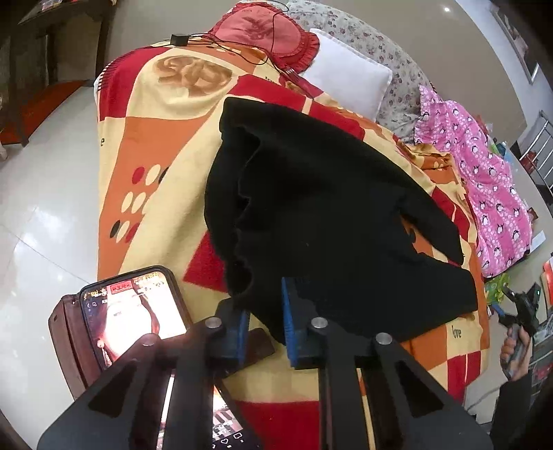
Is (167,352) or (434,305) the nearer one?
(167,352)

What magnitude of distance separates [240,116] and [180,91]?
0.230 m

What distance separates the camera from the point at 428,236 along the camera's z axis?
0.996 ft

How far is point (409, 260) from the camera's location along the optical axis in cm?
23.0

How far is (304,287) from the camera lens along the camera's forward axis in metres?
0.151

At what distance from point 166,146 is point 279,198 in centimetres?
23.7

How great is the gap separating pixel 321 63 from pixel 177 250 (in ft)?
2.617

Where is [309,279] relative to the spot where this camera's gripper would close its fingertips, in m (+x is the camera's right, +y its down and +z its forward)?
(0.034, 0.006, 0.026)

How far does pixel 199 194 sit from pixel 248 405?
0.572 ft

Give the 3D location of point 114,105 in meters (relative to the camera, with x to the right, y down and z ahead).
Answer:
(-0.311, -0.249, 0.304)

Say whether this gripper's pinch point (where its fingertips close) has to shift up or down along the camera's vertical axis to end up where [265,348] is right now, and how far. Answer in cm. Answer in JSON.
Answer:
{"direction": "down", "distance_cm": 5.2}

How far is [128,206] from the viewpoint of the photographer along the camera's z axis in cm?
28.1

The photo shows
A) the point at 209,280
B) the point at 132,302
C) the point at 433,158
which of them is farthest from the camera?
the point at 433,158

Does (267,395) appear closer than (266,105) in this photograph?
Yes

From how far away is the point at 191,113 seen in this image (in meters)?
0.317

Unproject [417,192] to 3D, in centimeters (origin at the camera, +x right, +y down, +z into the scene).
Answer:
(26.7, -5.8, 30.0)

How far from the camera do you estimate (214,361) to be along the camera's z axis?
65 millimetres

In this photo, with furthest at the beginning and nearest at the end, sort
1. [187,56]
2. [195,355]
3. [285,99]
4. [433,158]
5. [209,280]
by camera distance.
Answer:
1. [433,158]
2. [187,56]
3. [285,99]
4. [209,280]
5. [195,355]

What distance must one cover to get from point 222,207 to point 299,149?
0.115 m

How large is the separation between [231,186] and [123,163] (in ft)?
0.944

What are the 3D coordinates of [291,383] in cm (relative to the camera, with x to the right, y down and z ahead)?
(1.9, 11.7, 12.6)

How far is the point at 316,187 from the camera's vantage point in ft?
0.684

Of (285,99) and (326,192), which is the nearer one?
(326,192)

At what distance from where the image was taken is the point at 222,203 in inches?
6.08

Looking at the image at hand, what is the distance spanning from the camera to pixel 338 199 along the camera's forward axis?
0.218 metres

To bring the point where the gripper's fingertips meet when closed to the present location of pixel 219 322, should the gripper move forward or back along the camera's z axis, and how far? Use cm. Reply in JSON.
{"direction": "back", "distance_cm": 5.0}

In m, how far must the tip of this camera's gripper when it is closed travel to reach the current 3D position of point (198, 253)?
0.059
